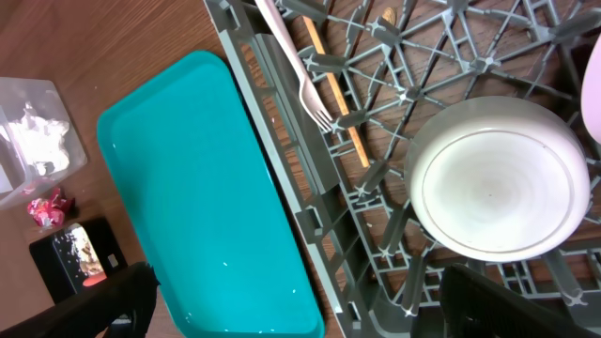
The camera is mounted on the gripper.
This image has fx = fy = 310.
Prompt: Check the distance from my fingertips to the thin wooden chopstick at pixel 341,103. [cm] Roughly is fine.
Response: 22

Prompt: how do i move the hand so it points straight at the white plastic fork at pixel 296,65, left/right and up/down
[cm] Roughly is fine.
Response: left 0 and up 4

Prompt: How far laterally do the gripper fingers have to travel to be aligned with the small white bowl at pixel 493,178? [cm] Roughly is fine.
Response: right 12

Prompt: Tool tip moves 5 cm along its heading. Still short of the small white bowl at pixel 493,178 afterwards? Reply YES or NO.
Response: YES.

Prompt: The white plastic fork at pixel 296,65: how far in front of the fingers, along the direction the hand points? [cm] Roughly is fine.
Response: 23

